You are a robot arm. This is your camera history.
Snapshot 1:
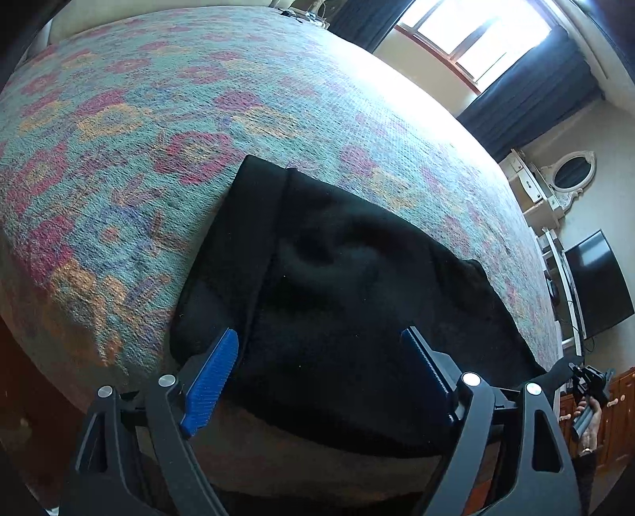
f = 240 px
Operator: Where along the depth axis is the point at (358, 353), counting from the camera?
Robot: 14.9 centimetres.
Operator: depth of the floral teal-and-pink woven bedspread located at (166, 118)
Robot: 18.2 centimetres.
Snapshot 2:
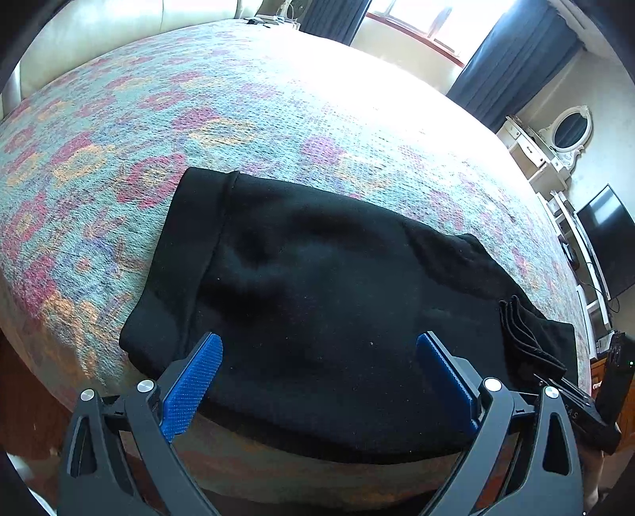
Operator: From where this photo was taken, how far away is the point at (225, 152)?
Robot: 23.1 centimetres.
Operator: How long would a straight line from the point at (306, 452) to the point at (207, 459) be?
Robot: 6.4 centimetres.
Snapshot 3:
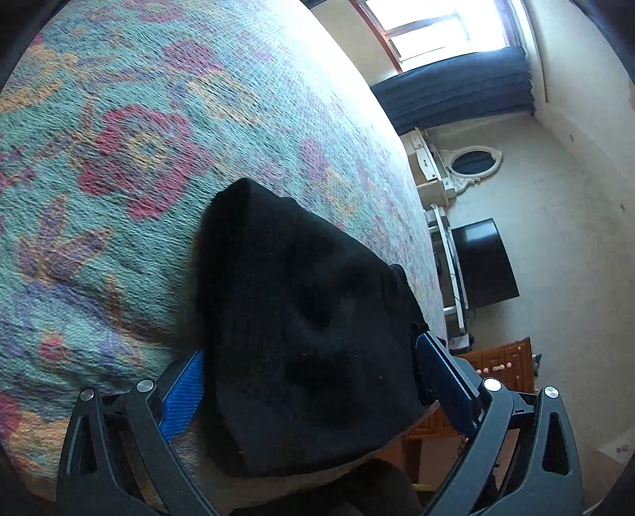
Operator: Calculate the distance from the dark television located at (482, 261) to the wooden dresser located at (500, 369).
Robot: 101.5 centimetres.
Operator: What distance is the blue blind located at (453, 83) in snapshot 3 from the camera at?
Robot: 222.9 centimetres.
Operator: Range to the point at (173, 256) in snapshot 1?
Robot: 14.2 centimetres.
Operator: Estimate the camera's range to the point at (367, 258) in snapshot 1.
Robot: 18.7 centimetres.
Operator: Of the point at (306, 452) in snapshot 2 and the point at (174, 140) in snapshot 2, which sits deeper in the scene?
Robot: The point at (174, 140) in snapshot 2.
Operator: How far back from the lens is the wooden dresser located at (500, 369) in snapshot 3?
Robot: 133.3 centimetres.
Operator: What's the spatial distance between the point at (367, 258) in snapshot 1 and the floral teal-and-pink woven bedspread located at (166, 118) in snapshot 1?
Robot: 24.6 centimetres.
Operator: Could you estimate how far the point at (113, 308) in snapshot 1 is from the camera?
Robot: 10.8 centimetres.
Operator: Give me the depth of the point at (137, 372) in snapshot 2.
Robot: 11.3 centimetres.
